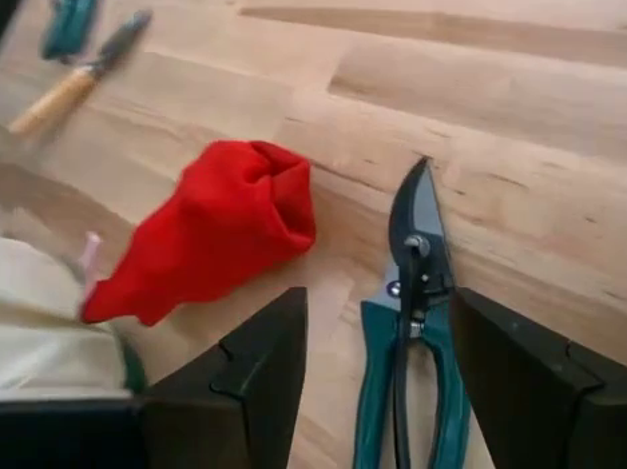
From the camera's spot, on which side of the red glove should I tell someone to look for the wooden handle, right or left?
Left.

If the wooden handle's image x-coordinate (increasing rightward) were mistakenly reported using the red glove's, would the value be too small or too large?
Too large.

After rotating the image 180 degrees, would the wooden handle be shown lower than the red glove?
Yes.

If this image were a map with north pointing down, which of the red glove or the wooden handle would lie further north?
The red glove.

